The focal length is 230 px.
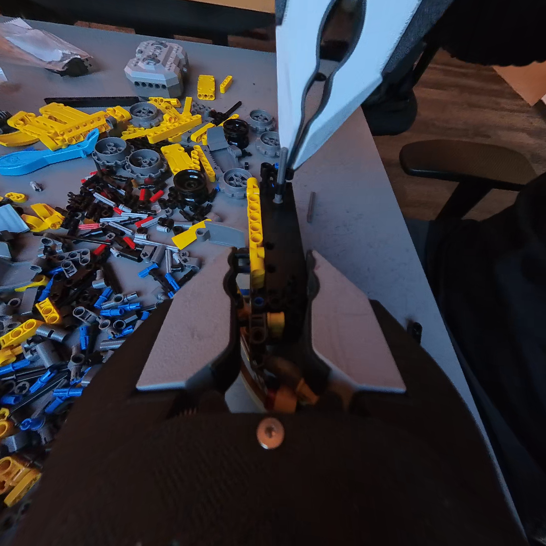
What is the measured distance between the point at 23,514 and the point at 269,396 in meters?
0.142

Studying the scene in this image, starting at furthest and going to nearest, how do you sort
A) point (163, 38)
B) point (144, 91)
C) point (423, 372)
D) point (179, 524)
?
point (163, 38) > point (144, 91) > point (423, 372) > point (179, 524)

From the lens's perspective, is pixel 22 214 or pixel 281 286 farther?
pixel 22 214

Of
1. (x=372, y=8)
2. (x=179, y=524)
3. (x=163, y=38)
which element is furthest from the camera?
(x=163, y=38)

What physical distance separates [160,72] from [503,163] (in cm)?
54.1

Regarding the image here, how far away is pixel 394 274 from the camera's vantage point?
0.214 metres

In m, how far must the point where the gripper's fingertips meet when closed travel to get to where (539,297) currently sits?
0.242

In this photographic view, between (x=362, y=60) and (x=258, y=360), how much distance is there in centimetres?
15.7

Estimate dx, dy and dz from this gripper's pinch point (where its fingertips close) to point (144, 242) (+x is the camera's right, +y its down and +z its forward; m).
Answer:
(-0.111, -0.011, 0.046)

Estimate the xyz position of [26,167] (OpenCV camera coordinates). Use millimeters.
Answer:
(-237, -102, 221)

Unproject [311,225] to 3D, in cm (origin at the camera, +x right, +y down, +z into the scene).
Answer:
(3.9, -4.8, 23.3)

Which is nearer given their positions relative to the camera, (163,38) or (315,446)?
(315,446)

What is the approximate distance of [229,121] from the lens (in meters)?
0.273

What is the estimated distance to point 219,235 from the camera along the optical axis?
8.05 inches

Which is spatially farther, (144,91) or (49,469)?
(144,91)

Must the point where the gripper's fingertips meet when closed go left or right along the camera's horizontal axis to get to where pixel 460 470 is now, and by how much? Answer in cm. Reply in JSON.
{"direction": "right", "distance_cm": 3.9}

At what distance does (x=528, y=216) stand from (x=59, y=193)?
0.464 meters

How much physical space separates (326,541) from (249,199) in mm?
146

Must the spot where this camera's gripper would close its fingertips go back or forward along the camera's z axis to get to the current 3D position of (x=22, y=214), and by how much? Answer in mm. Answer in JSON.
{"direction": "forward", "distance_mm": 50}

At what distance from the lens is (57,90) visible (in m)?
0.298

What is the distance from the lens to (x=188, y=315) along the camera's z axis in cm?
8.5

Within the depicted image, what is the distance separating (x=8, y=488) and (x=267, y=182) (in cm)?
22.1

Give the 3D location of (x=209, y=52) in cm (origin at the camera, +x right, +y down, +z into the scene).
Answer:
(-11.1, -38.6, 40.1)

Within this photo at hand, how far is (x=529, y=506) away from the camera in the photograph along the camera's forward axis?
8.63 inches

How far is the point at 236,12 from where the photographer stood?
0.403 meters

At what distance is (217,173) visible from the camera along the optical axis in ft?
0.802

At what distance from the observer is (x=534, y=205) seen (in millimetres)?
235
